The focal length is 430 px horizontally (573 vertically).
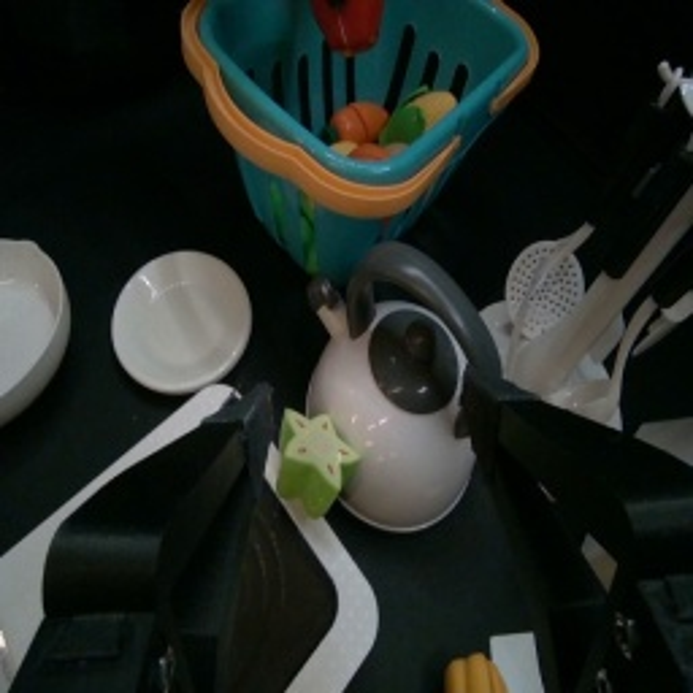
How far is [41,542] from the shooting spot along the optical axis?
0.784 ft

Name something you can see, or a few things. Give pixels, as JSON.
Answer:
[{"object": "white kettle", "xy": [407, 407]}]

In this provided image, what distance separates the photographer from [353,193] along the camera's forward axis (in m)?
0.250
